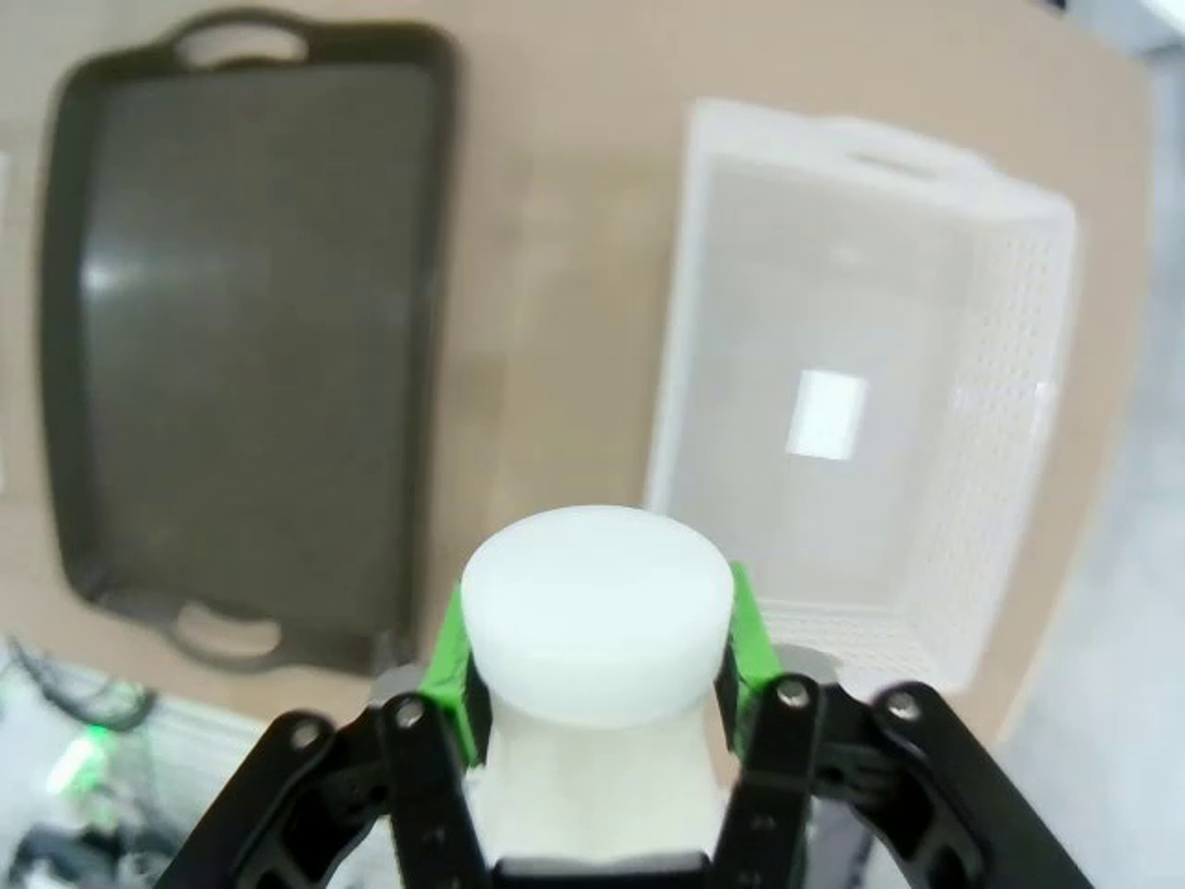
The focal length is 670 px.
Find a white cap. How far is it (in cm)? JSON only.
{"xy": [595, 606], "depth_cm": 12.0}
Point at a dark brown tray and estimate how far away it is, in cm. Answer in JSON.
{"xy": [245, 212], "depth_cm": 33.7}
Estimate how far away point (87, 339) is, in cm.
35.3
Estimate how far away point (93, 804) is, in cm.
58.5
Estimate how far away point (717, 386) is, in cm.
37.6
